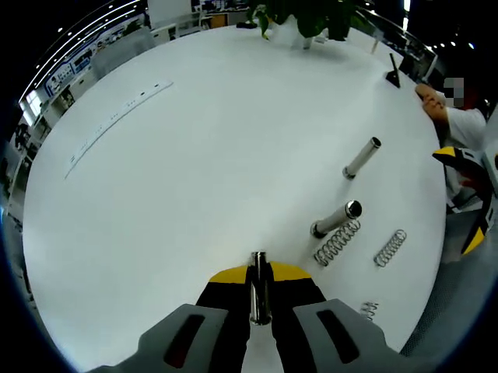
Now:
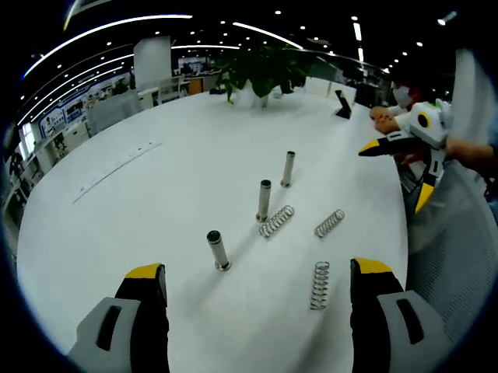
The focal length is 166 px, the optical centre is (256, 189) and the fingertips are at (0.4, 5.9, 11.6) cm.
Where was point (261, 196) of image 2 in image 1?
[339, 216]
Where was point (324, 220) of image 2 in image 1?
[385, 244]
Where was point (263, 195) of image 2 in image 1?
[341, 215]
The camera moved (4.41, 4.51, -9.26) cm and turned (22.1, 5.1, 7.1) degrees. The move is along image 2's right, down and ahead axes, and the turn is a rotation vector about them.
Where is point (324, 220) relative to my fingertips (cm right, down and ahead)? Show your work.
Match in image 1: (385, 244)
Lens distortion: too large to triangulate
Depth by eye ≈ 20.4 cm
Right of the camera ≈ 9.1 cm
Down from the camera ≈ 4.1 cm
From the fingertips = (right, down, depth) - fingertips = (9.1, 4.1, 20.4) - (0.4, 5.9, 11.6) = (8.7, -1.8, 8.8) cm
If I closed now, would that point be between the fingertips? no
